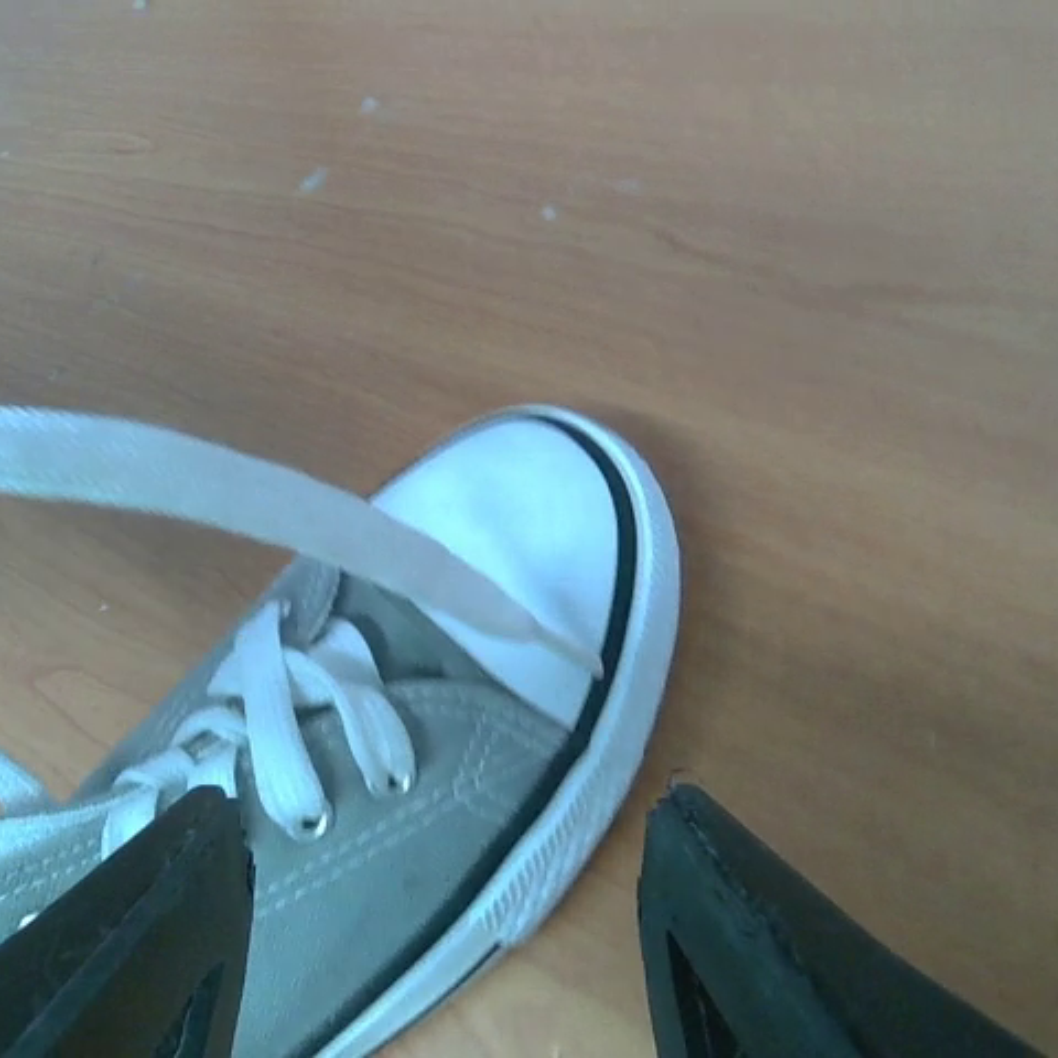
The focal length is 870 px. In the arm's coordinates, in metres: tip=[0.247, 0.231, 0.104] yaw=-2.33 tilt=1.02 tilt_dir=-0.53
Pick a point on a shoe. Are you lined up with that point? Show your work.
Shoe: at (424, 717)
Where the gripper would land if it went straight down: (611, 923)
Gap right in the image ≈ -0.022 m
Gap up in the image ≈ 0.030 m
Image right, in the arm's axes = (cos(yaw), sin(yaw)) = (cos(-2.33), sin(-2.33)) = (-0.688, -0.725)
Image up, in the arm's axes = (-sin(yaw), cos(yaw)) = (0.725, -0.688)
Move = gap right * image right + gap up * image up = -0.022 * (-0.688, -0.725) + 0.030 * (0.725, -0.688) = (0.037, -0.005) m
Goal = tip + move = (0.247, 0.231) + (0.037, -0.005) = (0.284, 0.226) m
Length of the move = sqrt(0.037^2 + (-0.005)^2) = 0.037 m
Lined up (within 0.02 m)? 0.037 >= 0.02, so no
